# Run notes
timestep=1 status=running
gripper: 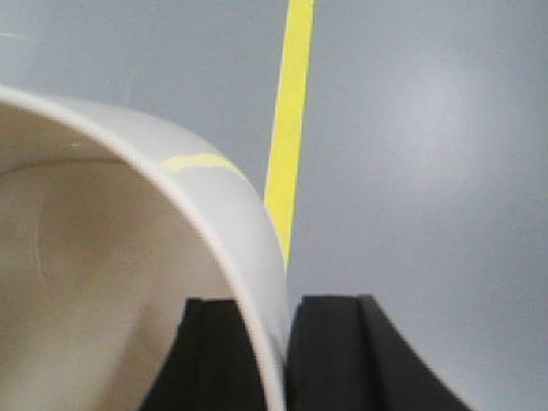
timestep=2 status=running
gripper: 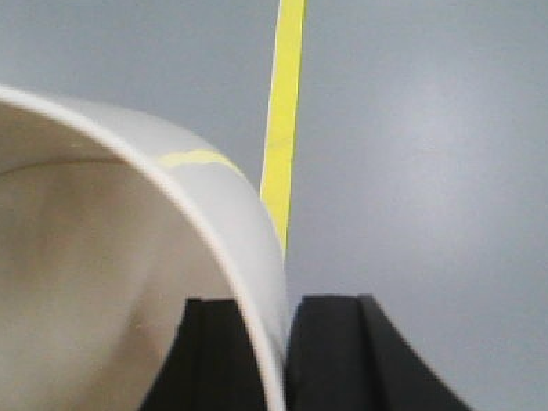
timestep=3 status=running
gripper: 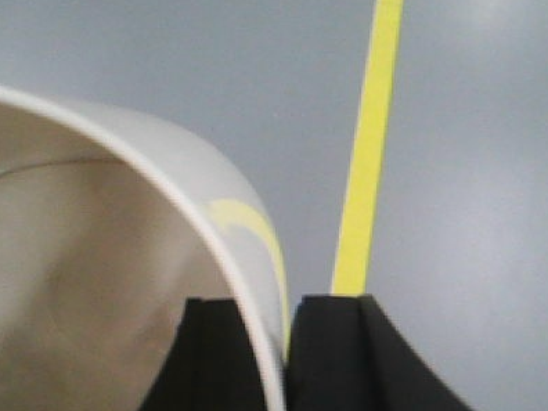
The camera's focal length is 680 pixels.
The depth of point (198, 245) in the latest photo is 0.2 meters.
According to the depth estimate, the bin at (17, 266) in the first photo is 0.2 meters from the camera.
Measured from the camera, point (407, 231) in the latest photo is 1.2 meters away.
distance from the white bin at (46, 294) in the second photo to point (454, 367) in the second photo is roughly 1.0 meters
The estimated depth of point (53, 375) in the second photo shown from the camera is 0.2 meters.
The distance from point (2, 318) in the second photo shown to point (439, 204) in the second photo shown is 1.1 meters.
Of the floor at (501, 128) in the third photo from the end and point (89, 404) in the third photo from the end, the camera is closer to point (89, 404) in the third photo from the end.
